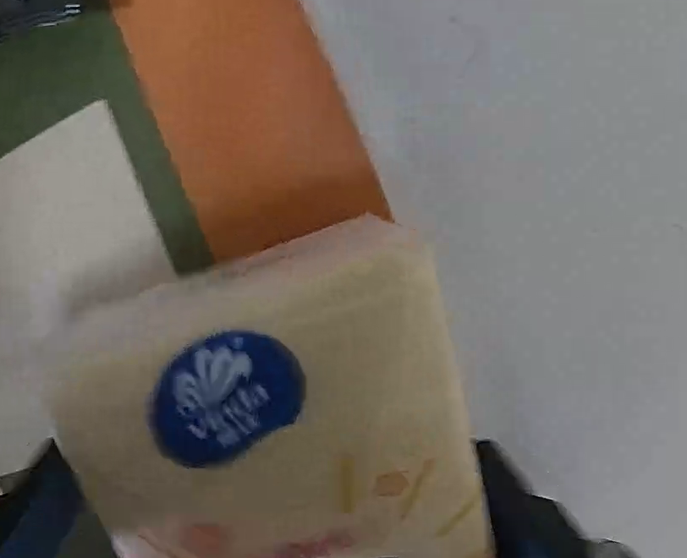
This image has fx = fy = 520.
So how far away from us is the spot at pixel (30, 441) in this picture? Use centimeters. The range from the camera to the spot at pixel (30, 441) is 11.4 cm.
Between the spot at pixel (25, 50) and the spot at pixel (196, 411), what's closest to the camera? Depth-wise, of the spot at pixel (25, 50) and the spot at pixel (196, 411), the nearer is the spot at pixel (196, 411).
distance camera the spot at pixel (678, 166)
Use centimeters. The spot at pixel (678, 166) appears at a camera distance of 11.1 cm.
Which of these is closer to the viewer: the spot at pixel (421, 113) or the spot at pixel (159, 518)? Of the spot at pixel (421, 113) and the spot at pixel (159, 518), the shallower in depth is the spot at pixel (159, 518).
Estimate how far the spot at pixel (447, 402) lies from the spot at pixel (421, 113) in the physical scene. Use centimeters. A string stretched from the spot at pixel (421, 113) to the spot at pixel (447, 402) would measure 6.0 cm.
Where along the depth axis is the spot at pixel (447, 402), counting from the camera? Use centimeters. From where the picture was taken, the spot at pixel (447, 402) is about 7.8 cm away.
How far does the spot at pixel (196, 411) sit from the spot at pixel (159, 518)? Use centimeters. Taking depth into account, the spot at pixel (159, 518) and the spot at pixel (196, 411) are 2.3 cm apart.
